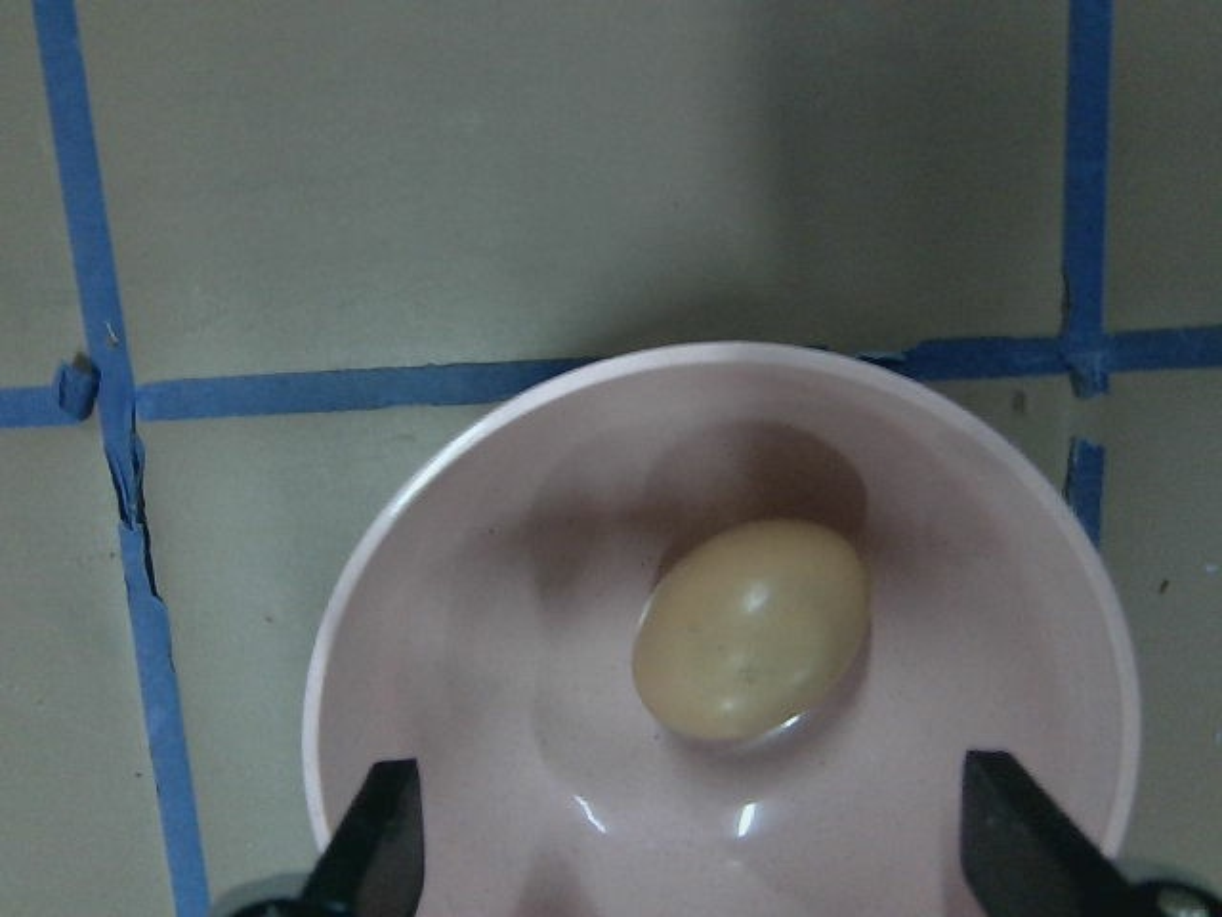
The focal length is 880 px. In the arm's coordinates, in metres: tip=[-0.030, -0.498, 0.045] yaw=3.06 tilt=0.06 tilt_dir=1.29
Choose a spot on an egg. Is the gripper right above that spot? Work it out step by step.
Egg: pixel (728, 660)
Going straight down, the gripper lands at: (676, 712)
Error right in the image ≈ 0.011 m
Error up in the image ≈ 0.013 m
Image right, in the arm's axes = (cos(yaw), sin(yaw)) = (cos(3.06), sin(3.06)) = (-0.997, 0.082)
Image up, in the arm's axes = (-sin(yaw), cos(yaw)) = (-0.082, -0.997)
Move = error right × image right + error up × image up = 0.011 × (-0.997, 0.082) + 0.013 × (-0.082, -0.997) = (-0.012, -0.012) m
Target = tip + move = (-0.030, -0.498) + (-0.012, -0.012) = (-0.042, -0.510) m
Distance to move = √((-0.012)² + (-0.012)²) = 0.017 m
Lined up (within 0.02 m)? 0.017 < 0.02, so yes
